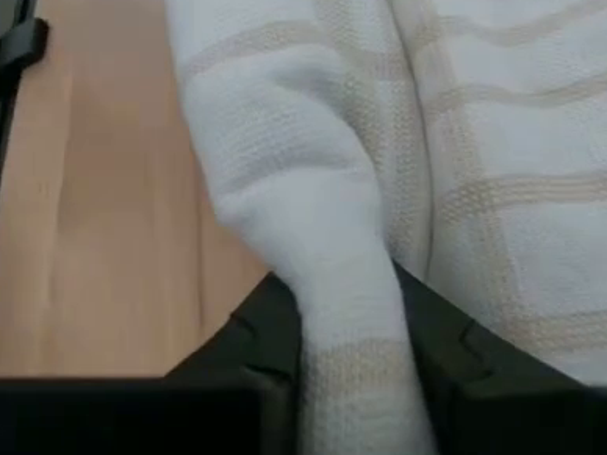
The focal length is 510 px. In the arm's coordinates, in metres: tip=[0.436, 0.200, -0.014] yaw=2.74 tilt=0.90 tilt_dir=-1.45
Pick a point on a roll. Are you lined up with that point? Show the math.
Roll: at (340, 311)
Spot straight below the gripper: (341, 271)
Gap right in the image ≈ 0.013 m
Gap up in the image ≈ -0.013 m
Image right, in the arm's axes = (cos(yaw), sin(yaw)) = (cos(2.74), sin(2.74)) = (-0.920, 0.391)
Image up, in the arm's axes = (-sin(yaw), cos(yaw)) = (-0.391, -0.920)
Move = gap right · image right + gap up · image up = 0.013 · (-0.920, 0.391) + (-0.013) · (-0.391, -0.920) = (-0.007, 0.017) m
Goal = tip + move = (0.436, 0.200) + (-0.007, 0.017) = (0.429, 0.217) m
Length of the move = √((-0.007)² + 0.017²) = 0.018 m
Lined up (within 0.02 m)? 0.018 < 0.02, so yes
